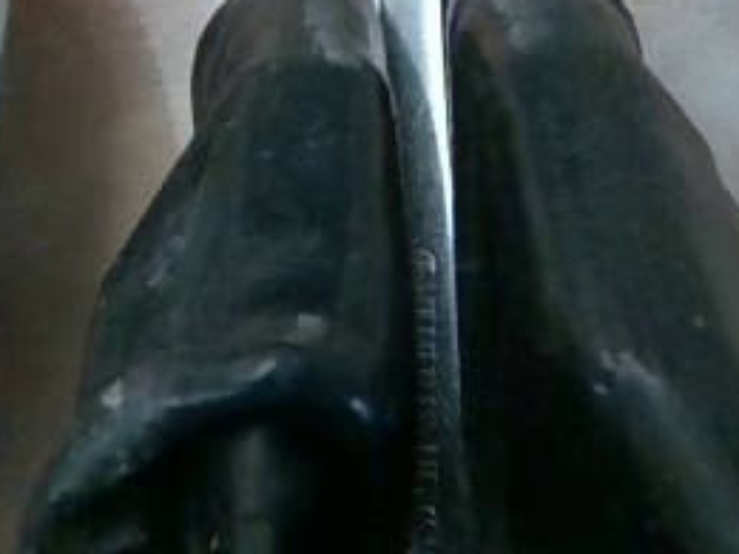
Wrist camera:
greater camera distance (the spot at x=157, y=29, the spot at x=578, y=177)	the spot at x=157, y=29
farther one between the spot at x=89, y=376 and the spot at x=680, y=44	the spot at x=680, y=44
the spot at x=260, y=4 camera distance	9.3cm
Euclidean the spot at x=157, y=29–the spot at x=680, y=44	4.7cm
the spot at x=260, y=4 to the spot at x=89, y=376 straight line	4.0cm
